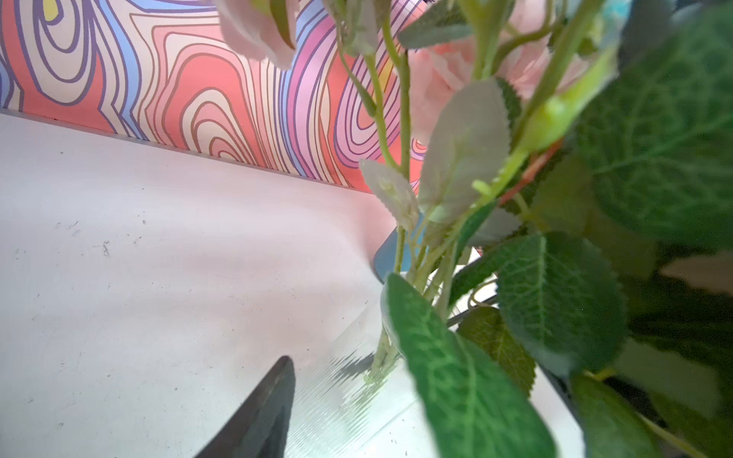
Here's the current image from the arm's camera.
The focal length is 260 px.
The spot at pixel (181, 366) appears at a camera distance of 10 in.
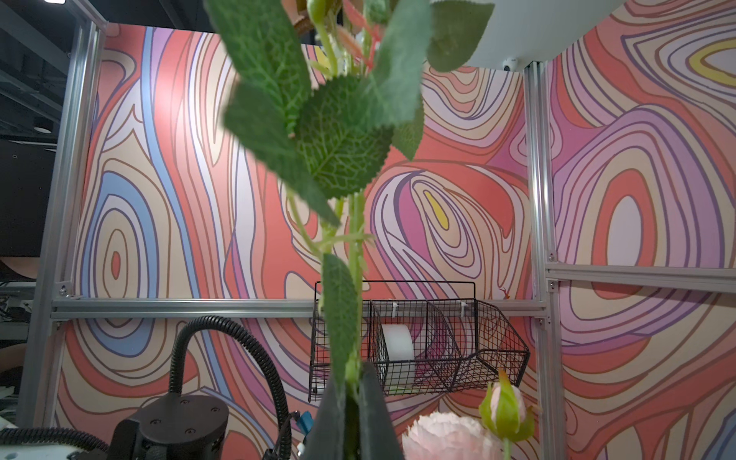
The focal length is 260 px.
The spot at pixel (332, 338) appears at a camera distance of 3 in.
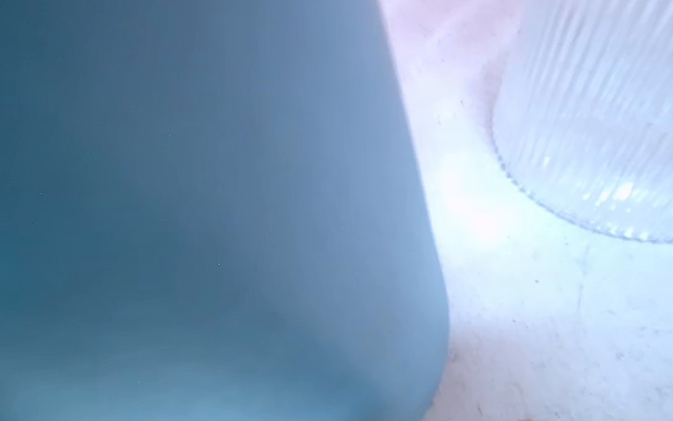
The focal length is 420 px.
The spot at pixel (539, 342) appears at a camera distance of 6 in.
